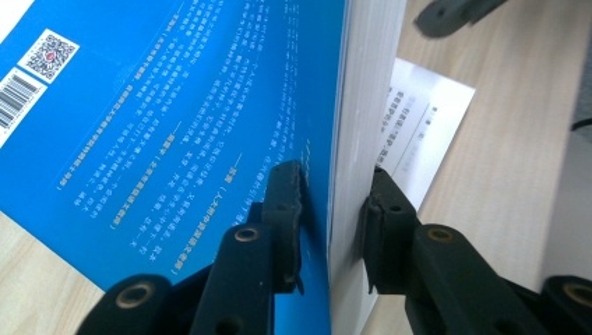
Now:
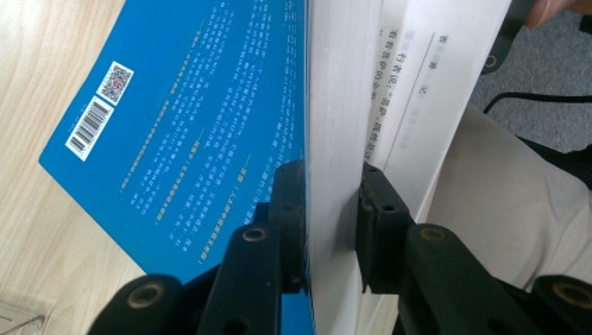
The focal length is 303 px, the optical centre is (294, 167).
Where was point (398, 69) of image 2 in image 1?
moved
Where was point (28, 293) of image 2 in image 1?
out of view
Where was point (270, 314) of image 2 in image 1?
on the gripper
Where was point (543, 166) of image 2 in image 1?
out of view
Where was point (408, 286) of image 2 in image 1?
on the gripper
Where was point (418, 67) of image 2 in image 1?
moved
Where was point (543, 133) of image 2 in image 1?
out of view
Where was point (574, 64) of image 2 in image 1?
out of view
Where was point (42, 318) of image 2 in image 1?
out of view
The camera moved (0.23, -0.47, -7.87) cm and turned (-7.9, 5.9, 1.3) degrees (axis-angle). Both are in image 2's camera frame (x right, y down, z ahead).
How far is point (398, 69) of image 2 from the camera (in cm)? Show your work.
In image 1: it moved, so can't triangulate
Estimated depth ≈ 13.3 cm
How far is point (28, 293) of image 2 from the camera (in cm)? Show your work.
In image 1: out of view, so can't triangulate
Estimated depth ≈ 22.9 cm
